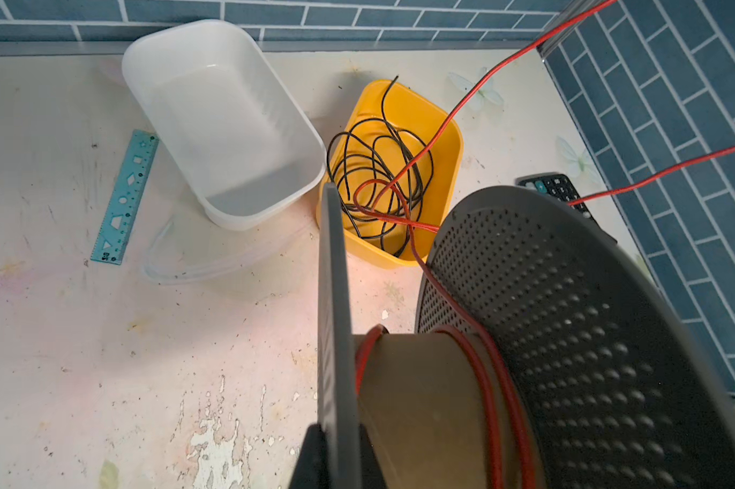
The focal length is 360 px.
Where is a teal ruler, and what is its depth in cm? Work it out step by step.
Position in the image: (126, 197)
Edges: (105, 262), (147, 132)
Size in the image = sqrt((147 - 105)**2 + (262 - 132)**2) = 137 px
True size ~ 15.7 cm
Depth = focal length * true size / size in the image = 360 * 15.7 / 137 = 41.3 cm
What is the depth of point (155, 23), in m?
0.50
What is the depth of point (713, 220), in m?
0.62
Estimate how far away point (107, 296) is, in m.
0.38
